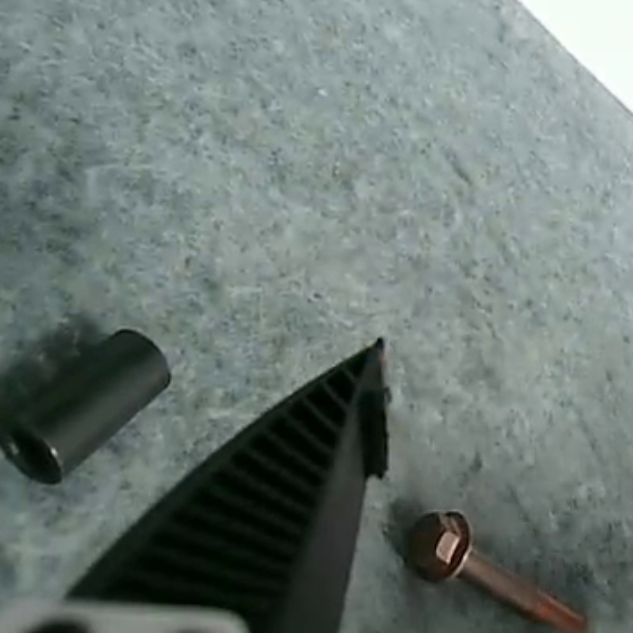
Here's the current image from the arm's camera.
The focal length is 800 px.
How broad is the dark sleeve? 0.019m
I need to know which is nearer the camera, the copper bolt or the dark sleeve. The dark sleeve
